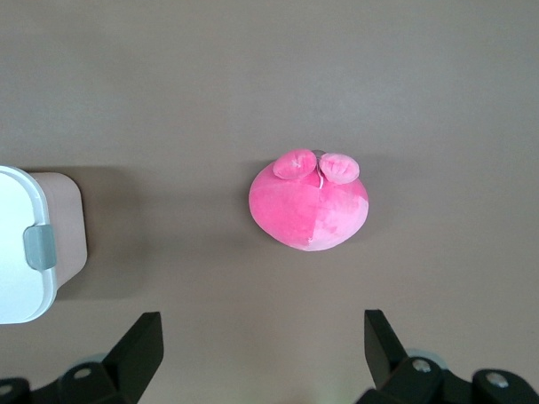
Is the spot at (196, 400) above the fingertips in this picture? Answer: No.
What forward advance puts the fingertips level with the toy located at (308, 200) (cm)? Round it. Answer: 32 centimetres ahead.
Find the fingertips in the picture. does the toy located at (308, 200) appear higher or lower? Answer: The toy located at (308, 200) is higher in the picture.
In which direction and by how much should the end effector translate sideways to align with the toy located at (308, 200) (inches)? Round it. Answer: For the toy located at (308, 200): 2 inches to the right.
